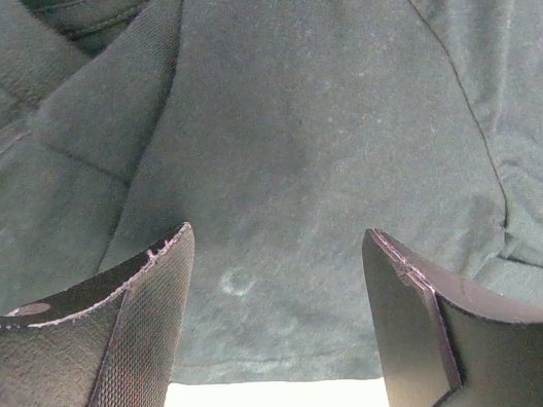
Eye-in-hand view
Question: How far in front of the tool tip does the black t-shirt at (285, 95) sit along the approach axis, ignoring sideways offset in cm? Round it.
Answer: around 5 centimetres

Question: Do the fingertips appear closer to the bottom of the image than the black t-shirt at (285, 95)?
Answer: yes

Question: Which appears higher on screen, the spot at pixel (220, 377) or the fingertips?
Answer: the fingertips

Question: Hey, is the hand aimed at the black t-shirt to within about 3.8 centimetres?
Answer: yes

